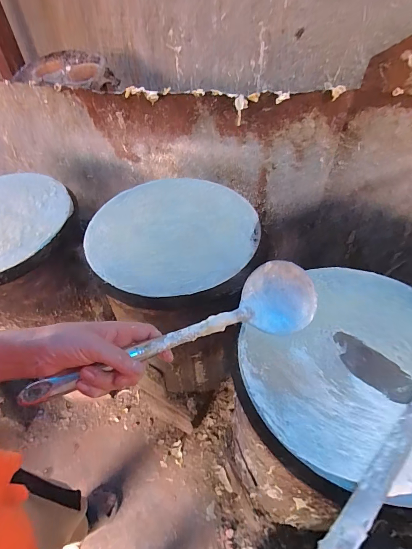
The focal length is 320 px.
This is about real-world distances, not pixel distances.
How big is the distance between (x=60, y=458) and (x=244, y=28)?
1583 millimetres

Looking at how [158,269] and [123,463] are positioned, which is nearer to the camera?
[158,269]

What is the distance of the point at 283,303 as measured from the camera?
1.394ft

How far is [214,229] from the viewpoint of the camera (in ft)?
2.215

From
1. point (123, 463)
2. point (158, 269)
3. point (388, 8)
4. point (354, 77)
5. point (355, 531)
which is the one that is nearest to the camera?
point (355, 531)

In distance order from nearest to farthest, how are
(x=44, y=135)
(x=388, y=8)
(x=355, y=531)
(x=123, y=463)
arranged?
(x=355, y=531)
(x=388, y=8)
(x=44, y=135)
(x=123, y=463)

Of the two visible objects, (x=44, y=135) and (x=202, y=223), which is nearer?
(x=202, y=223)

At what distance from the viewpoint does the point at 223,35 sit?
1.016m

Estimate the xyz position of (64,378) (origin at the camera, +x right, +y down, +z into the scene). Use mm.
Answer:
(-139, 102, 303)

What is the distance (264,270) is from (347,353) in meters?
0.205

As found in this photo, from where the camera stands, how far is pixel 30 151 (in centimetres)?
113.5

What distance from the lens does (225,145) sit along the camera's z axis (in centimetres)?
89.4

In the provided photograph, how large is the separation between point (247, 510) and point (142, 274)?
923mm

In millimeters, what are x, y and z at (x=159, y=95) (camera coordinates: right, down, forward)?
(-120, -450, 804)

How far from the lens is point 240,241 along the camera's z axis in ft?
2.143

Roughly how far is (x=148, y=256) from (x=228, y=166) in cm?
46.5

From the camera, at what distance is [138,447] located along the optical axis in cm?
118.1

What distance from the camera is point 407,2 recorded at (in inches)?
29.45

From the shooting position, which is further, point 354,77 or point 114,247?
point 354,77

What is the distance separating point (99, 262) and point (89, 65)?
0.855 metres

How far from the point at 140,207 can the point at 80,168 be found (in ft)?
1.705

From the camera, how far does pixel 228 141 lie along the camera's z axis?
0.880 m

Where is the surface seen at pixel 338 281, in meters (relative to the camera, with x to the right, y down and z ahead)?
(0.243, 0.013, 0.608)
